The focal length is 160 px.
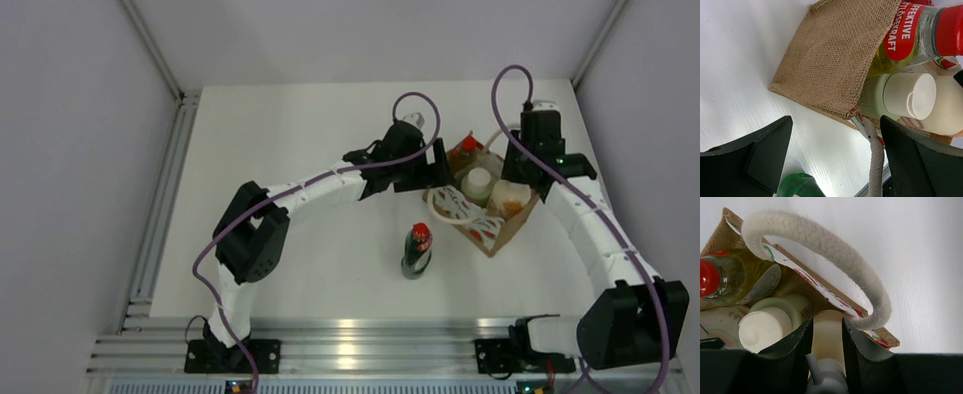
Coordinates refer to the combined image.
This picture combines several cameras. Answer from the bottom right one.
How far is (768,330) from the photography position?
162mm

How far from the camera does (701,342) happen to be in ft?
0.535

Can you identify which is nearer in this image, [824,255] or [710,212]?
[824,255]

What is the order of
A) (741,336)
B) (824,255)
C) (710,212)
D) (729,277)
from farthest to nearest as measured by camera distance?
(710,212) → (741,336) → (729,277) → (824,255)

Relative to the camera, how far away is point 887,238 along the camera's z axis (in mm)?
303

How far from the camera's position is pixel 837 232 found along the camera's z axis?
300 mm

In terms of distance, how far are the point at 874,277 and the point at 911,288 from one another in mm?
278

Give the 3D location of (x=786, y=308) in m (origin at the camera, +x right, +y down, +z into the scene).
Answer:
(-0.054, 0.014, 0.195)

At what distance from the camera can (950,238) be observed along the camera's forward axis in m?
0.304

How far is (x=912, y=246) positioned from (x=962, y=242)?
98 millimetres

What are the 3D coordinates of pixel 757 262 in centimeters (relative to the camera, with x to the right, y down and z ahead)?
(-7.9, -3.7, 17.1)

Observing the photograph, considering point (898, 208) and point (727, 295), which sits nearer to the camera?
point (727, 295)

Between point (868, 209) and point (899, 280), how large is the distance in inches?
5.73

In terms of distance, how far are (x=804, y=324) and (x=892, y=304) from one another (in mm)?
239

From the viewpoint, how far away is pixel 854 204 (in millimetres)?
296

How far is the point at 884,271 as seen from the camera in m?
0.308

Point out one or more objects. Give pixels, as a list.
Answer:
- cream bottle [827, 324]
- pale rope handle [823, 246]

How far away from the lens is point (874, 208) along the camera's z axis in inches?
11.71
